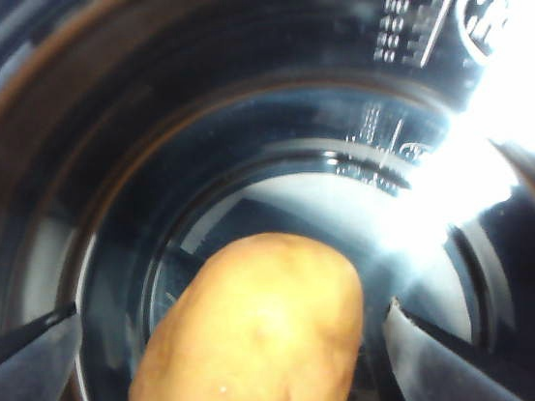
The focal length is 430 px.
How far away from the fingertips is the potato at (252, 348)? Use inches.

About 1.0 inches

